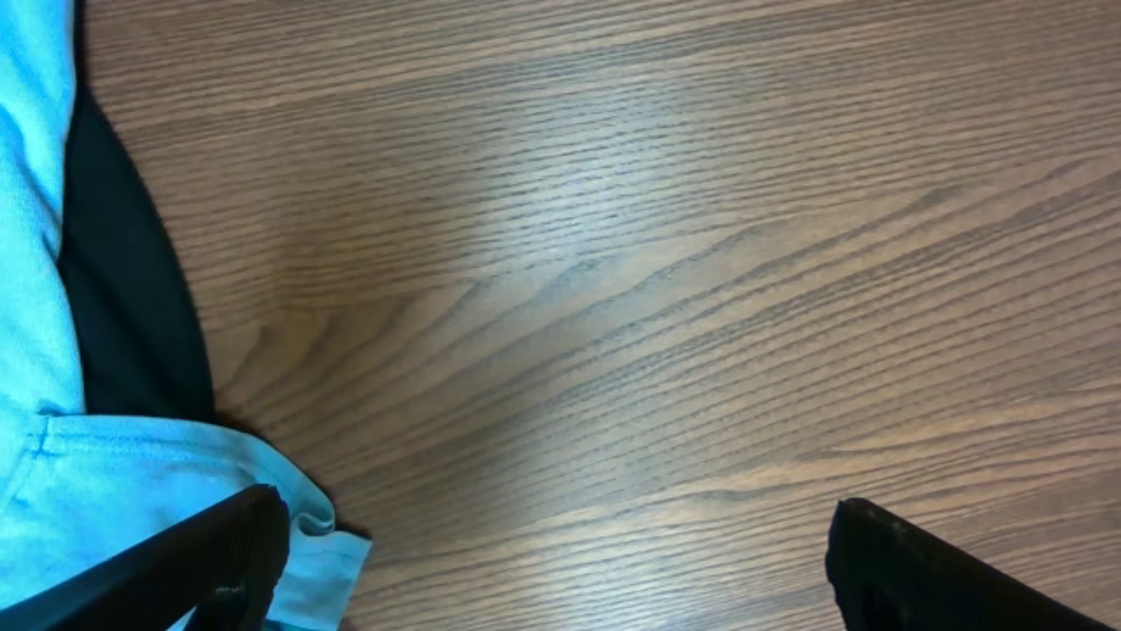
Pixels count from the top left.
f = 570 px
the black garment seen at (142, 347) longest dimension: 133 millimeters
the blue garment seen at (107, 475) distance from lens: 220 millimeters
the black garment seen at (142, 347) distance to camera: 231 millimeters
